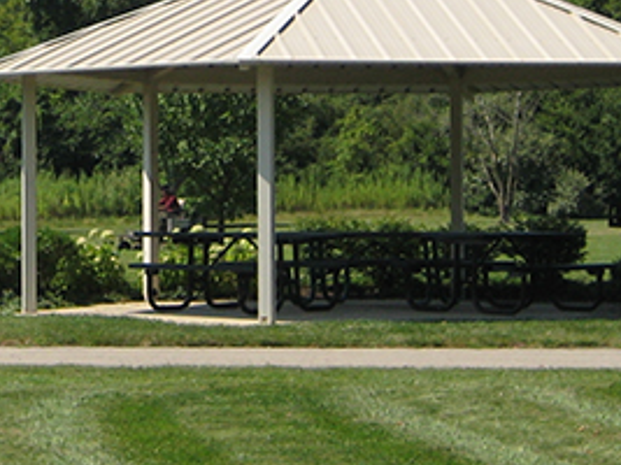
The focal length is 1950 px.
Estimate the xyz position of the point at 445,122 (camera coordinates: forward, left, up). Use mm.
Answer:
(50889, -3405, 2829)

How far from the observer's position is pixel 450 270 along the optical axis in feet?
67.5

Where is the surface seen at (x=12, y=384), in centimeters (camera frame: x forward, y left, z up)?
(1265, 194, -100)

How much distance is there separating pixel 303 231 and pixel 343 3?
368cm

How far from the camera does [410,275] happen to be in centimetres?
1970

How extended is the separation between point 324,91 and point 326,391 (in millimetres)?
10555

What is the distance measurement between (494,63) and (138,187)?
30336 mm

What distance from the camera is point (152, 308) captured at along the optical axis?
63.0ft

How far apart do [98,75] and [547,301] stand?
17.0ft

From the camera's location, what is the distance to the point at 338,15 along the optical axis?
18.2 metres

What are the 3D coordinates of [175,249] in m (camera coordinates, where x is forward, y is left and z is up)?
(22.25, 1.53, -0.20)

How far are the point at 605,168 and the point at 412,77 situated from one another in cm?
2771

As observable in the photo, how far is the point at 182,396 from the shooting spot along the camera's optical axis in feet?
39.0

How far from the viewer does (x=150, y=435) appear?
10173mm

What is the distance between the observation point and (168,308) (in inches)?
753

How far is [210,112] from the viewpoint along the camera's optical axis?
24635 mm

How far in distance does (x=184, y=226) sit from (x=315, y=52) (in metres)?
4.88

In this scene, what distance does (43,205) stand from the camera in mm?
47833
